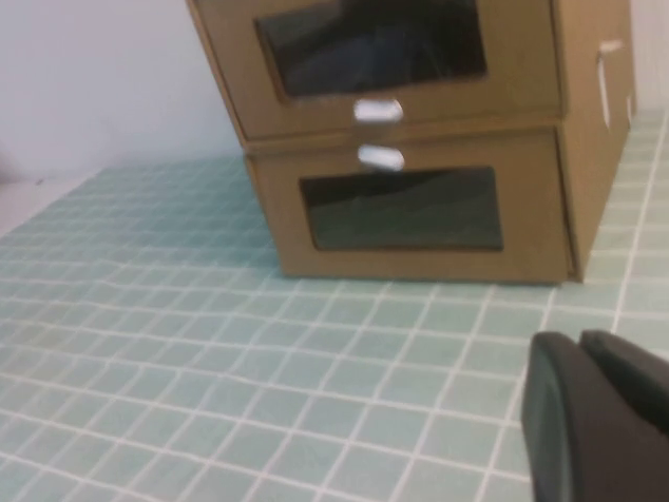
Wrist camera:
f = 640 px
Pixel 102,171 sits 1.238 m from the camera.
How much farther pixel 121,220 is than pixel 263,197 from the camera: 0.364 m.
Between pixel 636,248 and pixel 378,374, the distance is 0.233 m.
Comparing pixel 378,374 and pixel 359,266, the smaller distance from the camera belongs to pixel 378,374.
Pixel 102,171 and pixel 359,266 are 0.817 m apart.
